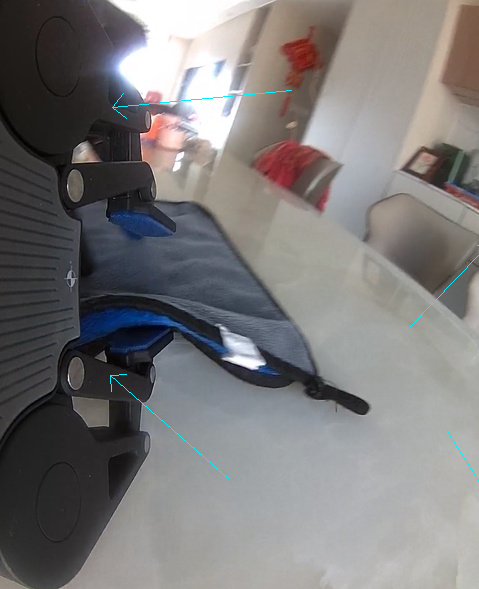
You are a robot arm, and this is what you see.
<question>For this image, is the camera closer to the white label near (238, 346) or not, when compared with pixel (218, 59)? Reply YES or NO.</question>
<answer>YES</answer>
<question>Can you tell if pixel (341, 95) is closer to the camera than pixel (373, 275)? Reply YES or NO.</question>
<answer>NO</answer>
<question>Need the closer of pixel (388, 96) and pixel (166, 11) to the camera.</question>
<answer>Pixel (388, 96) is closer.</answer>
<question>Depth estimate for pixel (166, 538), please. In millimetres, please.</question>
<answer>Depth: 88mm.</answer>
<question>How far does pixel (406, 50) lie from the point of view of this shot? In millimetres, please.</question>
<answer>Depth: 1098mm.</answer>
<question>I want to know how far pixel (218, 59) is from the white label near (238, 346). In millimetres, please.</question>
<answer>I get 3903mm.</answer>
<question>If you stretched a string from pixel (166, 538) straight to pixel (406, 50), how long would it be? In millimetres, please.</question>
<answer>They're about 1892mm apart.</answer>
